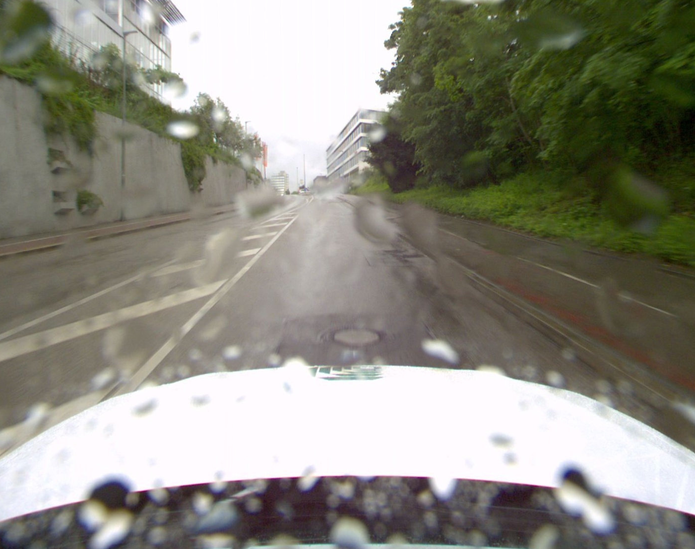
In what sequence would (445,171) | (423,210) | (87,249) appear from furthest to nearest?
(423,210), (445,171), (87,249)

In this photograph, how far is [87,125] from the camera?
17347mm

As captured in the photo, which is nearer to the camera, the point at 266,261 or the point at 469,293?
the point at 469,293

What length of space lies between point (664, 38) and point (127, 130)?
20.8 metres

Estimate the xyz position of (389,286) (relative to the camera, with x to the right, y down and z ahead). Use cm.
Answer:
(62, 14, 744)

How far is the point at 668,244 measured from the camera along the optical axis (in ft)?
24.5

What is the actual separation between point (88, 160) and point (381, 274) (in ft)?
48.7

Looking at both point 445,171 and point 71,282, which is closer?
point 71,282

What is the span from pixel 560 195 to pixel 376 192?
32.7m

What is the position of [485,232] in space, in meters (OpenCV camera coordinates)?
(3.79, -1.19, 13.40)

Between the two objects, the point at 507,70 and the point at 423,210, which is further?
the point at 423,210

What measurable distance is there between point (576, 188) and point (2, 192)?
55.8 ft

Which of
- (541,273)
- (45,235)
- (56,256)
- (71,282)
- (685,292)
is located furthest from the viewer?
(45,235)

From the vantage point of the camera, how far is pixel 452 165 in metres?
21.7

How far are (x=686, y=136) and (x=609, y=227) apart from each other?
8.34 metres

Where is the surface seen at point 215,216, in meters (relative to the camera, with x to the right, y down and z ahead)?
(-6.85, -2.99, 24.55)

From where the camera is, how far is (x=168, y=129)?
1111 inches

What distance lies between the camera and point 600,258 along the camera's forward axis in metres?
8.46

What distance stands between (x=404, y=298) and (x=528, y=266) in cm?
264

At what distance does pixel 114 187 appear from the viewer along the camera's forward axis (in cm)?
1975

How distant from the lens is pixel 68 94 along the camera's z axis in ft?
56.1

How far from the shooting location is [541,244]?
10560 mm

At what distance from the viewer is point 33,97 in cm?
1467
